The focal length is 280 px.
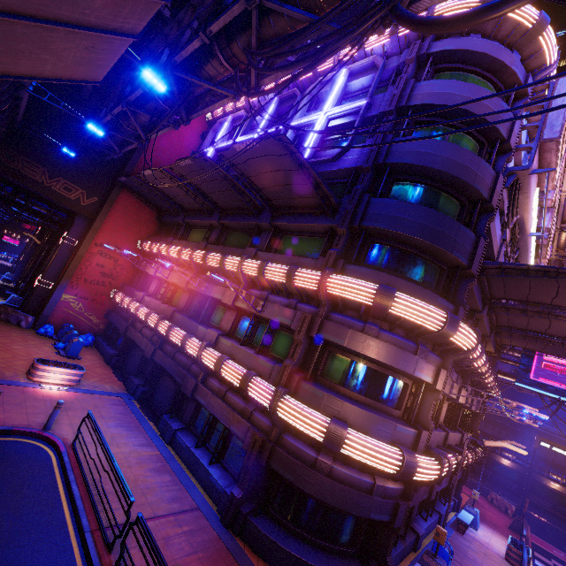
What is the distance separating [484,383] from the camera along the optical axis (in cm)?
1652

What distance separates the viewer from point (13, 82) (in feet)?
37.9

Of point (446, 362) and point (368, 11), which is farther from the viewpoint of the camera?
point (446, 362)

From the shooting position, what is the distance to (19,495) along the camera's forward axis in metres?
7.73

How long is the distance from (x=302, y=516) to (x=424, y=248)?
34.0 ft

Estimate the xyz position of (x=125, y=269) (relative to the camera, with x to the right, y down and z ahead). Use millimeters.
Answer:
(-13527, -1175, 24250)

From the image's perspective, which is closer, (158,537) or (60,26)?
(60,26)

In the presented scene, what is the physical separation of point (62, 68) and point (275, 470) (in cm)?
1259

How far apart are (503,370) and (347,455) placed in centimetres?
2516

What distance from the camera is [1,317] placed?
19.8 metres

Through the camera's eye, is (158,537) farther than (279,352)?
No

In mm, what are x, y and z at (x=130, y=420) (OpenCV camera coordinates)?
(-7399, 6670, 13727)

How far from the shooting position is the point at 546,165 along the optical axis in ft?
41.7

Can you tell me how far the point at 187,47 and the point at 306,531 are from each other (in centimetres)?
1648

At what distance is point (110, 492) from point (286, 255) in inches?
418

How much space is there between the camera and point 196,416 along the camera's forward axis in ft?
44.5

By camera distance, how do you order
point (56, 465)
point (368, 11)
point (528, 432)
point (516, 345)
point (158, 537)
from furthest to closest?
point (528, 432) > point (516, 345) > point (56, 465) > point (158, 537) > point (368, 11)

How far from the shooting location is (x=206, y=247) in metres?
18.1

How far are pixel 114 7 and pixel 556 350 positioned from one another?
2655cm

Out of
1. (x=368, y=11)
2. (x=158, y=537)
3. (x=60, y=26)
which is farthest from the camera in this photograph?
(x=158, y=537)

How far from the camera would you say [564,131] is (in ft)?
40.5

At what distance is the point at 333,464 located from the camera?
9250 millimetres

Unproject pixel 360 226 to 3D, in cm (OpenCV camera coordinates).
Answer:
(311, -226, 1138)
